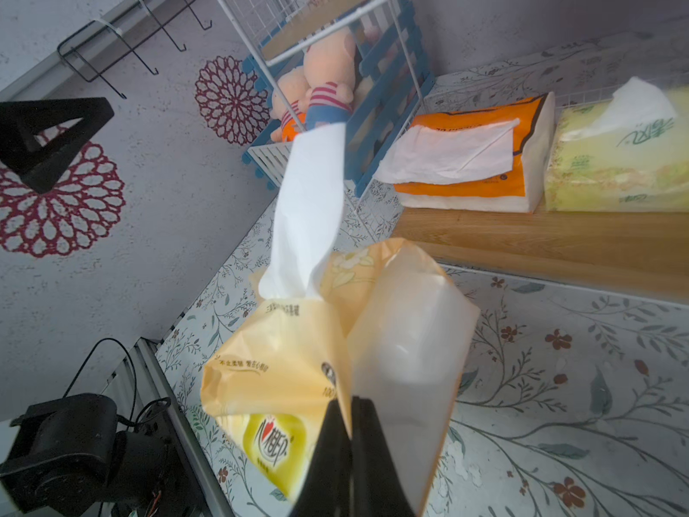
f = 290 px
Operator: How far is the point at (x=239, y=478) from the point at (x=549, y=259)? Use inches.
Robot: ~14.8 inches.
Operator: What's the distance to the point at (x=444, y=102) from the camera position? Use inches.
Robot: ~20.7 inches.
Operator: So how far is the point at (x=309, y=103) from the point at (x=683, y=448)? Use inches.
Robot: ~21.5 inches.
